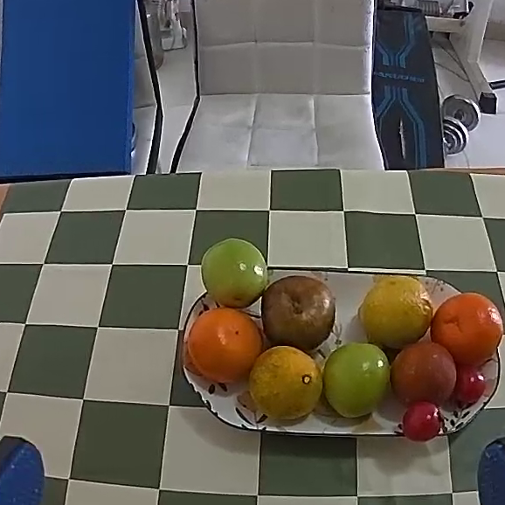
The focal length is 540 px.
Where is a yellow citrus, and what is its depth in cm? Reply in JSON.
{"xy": [395, 311], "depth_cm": 43.0}
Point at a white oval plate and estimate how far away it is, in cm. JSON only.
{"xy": [449, 411], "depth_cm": 42.5}
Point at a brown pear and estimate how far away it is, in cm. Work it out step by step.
Pixel: (299, 311)
Edges: (261, 313), (335, 313)
Size in pixels = 335 - 261 = 74 px
True size ~ 6.1 cm
Depth = focal length * true size / size in pixels = 540 * 6.1 / 74 = 44.5 cm
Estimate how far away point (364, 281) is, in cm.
49.3
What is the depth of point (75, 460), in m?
0.426
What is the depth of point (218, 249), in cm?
45.6
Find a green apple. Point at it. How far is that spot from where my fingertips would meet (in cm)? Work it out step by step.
Where the fingertips would meet: pixel (256, 424), depth ~ 13.1 cm
Green apple: pixel (233, 271), depth ~ 44.5 cm
Forward = object depth - fingertip depth = 44.5 - 13.1 = 31.4 cm
Right of the fingertips ~ -2.0 cm
Down from the fingertips ~ -4.6 cm
Straight-line distance = sqrt(forward**2 + right**2 + down**2) = sqrt(31.4**2 + (-2.0)**2 + (-4.6)**2) = 31.8 cm
